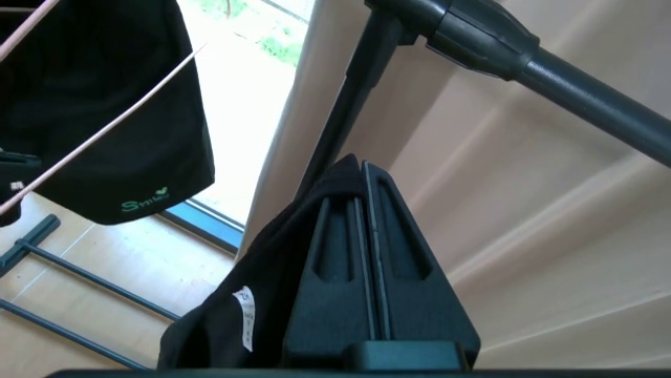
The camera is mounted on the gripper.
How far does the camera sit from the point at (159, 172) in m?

The point at (159, 172) appears at a camera distance of 0.589 metres.

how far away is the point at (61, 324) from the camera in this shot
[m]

In this image, the depth of the point at (61, 324) is roughly 1.005 metres.

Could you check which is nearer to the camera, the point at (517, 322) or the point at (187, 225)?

Looking at the point at (517, 322) and the point at (187, 225), what sits nearer the lens is the point at (517, 322).

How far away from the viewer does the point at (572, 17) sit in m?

From where the picture was taken, the point at (572, 17) is about 0.351 metres away.

